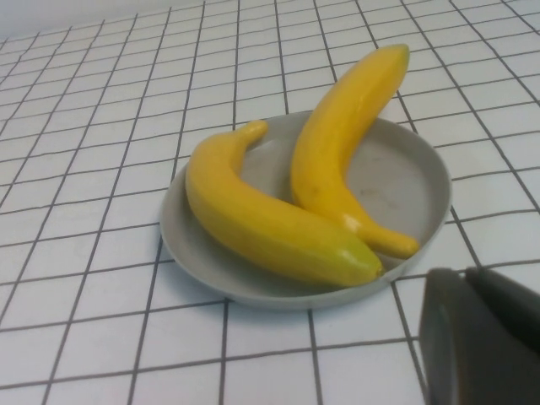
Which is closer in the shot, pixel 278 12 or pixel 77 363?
pixel 77 363

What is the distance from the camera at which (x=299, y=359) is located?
26.3cm

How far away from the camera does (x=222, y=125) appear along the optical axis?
0.451 metres

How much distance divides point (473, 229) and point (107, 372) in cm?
22.5

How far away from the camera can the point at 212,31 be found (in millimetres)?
617

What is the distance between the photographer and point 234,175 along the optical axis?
325mm

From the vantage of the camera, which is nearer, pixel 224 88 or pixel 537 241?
pixel 537 241

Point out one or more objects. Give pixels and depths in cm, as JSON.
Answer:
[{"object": "bananas", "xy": [270, 223], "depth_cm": 27.6}]

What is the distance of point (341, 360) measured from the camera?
0.849ft

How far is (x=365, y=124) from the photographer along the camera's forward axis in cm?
36.4

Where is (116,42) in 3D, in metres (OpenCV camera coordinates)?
(-0.190, -0.214, 0.644)

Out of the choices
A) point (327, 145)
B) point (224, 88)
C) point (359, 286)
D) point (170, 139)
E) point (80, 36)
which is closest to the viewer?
point (359, 286)

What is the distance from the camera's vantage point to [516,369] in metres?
0.075

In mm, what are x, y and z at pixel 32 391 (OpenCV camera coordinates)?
(-127, 96, 278)

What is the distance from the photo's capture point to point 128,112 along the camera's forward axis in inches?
19.63

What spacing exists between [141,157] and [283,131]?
123mm

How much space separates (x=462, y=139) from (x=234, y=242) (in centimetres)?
19.4

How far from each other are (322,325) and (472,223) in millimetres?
115
